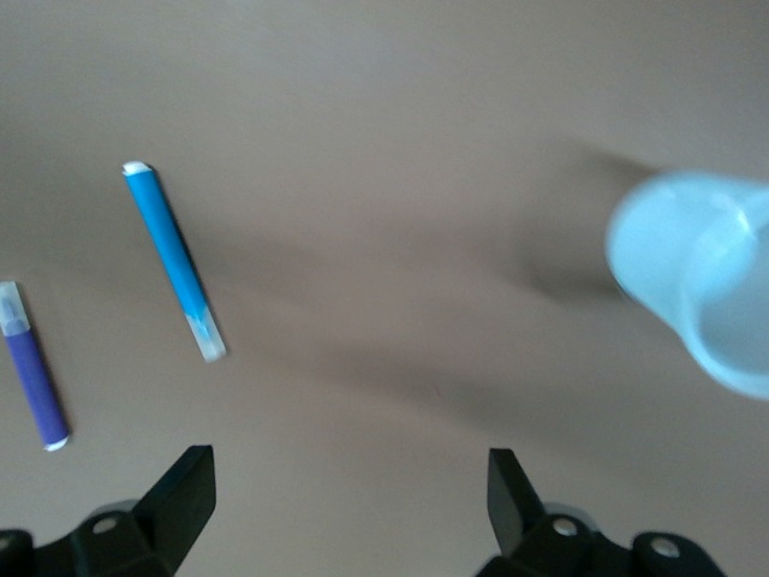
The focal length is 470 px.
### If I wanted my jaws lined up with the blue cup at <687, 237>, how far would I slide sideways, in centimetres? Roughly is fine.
right 14 centimetres

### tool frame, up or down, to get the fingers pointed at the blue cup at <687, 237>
up

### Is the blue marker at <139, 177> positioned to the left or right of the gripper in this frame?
left

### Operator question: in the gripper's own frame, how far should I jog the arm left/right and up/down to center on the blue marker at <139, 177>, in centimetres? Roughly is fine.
left 14 centimetres / up 11 centimetres

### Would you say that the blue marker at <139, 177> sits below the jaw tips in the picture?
no

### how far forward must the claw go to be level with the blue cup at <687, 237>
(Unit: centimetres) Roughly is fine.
5 centimetres

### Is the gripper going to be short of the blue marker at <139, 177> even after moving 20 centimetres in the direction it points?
no

